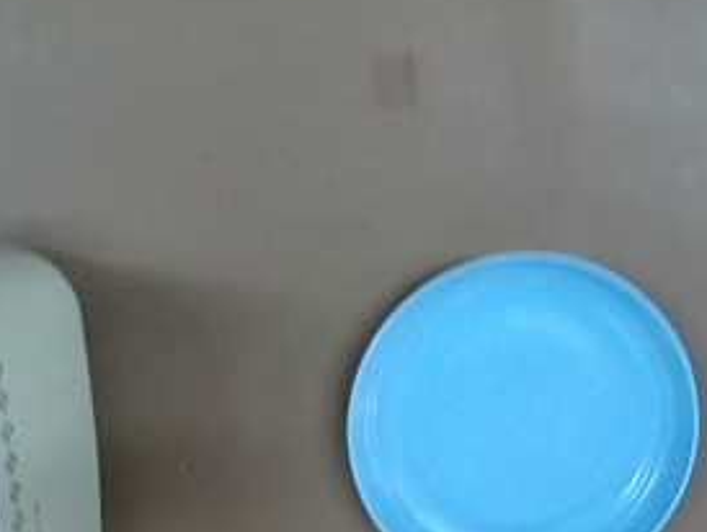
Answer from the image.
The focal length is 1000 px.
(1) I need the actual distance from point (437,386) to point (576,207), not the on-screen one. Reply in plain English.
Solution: Straight-line distance, point (437,386) to point (576,207): 128 mm.
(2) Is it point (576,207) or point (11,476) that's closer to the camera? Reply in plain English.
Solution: Looking at point (576,207) and point (11,476), the camera sits closer to point (11,476).
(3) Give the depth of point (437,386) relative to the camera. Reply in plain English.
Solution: Seen from the camera, point (437,386) lies at a depth of 564 mm.
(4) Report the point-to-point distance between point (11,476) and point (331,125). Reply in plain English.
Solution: Taking depth into account, point (11,476) and point (331,125) are 250 mm apart.
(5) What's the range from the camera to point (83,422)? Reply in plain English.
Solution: The distance from the camera to point (83,422) comes out to 531 mm.
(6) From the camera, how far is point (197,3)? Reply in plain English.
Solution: The estimated depth of point (197,3) from the camera is 552 mm.
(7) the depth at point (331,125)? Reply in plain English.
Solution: Looking through the camera, point (331,125) is about 558 mm away.
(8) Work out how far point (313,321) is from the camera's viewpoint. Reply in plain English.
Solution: Looking through the camera, point (313,321) is about 568 mm away.
